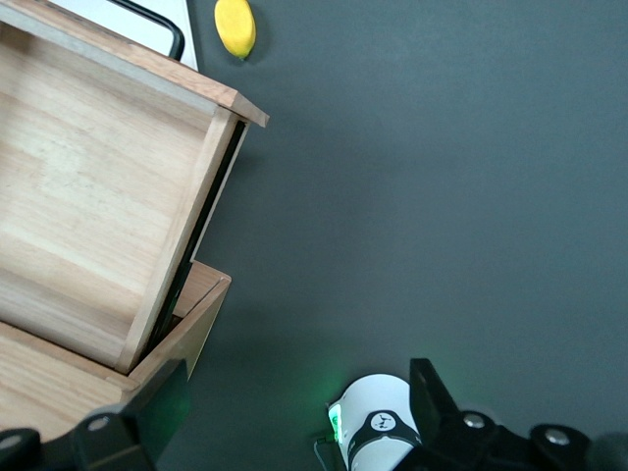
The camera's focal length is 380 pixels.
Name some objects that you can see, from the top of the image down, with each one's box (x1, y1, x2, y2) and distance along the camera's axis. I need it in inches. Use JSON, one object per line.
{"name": "yellow lemon", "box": [215, 0, 256, 59], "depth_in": 20.9}
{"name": "wooden drawer cabinet", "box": [0, 0, 268, 438], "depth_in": 15.0}

